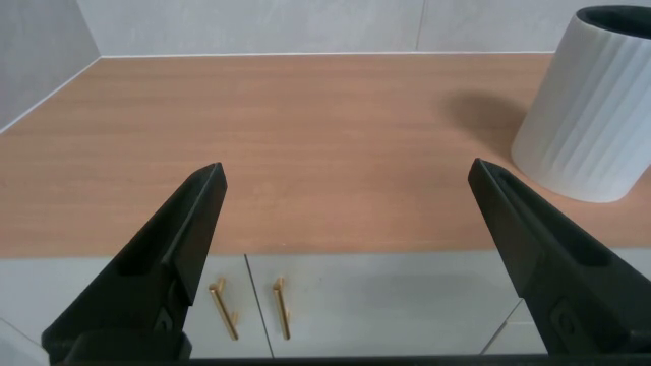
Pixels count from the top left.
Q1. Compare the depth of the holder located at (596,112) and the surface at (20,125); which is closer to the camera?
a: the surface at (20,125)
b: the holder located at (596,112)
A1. b: the holder located at (596,112)

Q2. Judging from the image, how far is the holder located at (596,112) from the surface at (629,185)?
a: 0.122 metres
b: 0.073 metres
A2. a: 0.122 metres

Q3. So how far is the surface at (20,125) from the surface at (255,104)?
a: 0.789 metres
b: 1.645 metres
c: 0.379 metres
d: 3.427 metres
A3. c: 0.379 metres

